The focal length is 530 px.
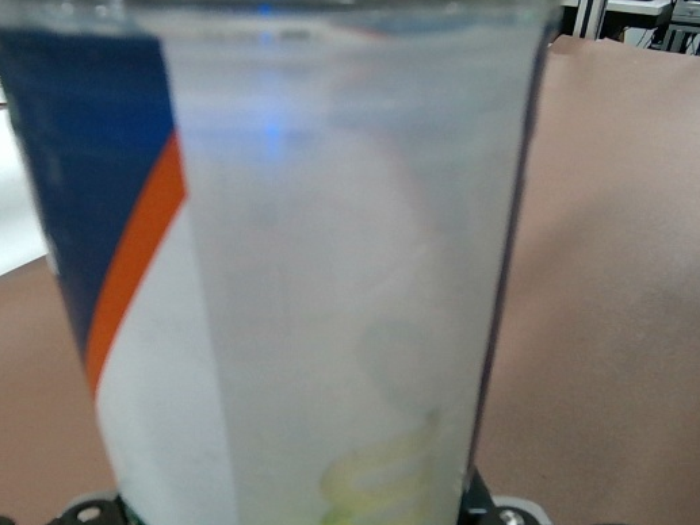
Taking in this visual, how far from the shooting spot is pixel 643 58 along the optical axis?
924mm

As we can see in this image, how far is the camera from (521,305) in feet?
1.20

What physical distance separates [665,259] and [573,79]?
507 millimetres

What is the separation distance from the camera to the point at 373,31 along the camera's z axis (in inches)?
2.26

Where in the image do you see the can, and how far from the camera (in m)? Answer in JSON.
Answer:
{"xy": [275, 263], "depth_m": 0.066}

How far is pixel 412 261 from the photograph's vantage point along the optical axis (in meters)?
0.07

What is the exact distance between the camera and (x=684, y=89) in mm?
773

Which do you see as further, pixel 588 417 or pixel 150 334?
pixel 588 417

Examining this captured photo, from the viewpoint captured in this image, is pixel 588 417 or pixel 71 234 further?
pixel 588 417

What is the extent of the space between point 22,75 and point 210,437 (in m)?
0.05

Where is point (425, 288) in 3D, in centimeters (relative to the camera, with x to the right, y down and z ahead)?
(1.1, 0.4, 7.3)

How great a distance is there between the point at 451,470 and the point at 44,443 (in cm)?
26.1

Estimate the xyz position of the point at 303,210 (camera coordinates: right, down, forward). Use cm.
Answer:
(-0.6, -0.6, 6.3)

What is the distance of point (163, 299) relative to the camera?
6.9 cm

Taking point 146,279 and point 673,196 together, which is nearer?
point 146,279

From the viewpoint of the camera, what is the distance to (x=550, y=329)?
342 mm

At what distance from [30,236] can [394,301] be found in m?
0.48

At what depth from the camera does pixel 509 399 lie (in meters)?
0.29
